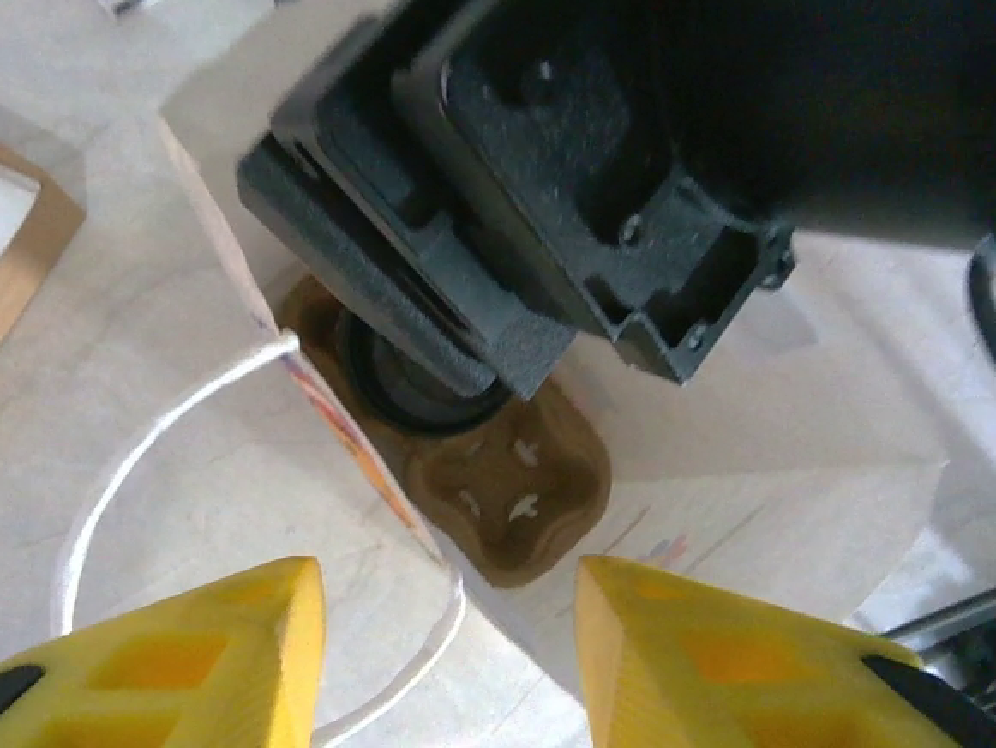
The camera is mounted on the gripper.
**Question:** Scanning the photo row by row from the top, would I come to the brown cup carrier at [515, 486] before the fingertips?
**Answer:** Yes

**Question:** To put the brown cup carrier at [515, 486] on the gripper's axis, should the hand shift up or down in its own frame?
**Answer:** Down

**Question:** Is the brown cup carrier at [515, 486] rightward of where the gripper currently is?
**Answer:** Yes

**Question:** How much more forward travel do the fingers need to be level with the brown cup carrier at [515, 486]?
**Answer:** 10.7 inches

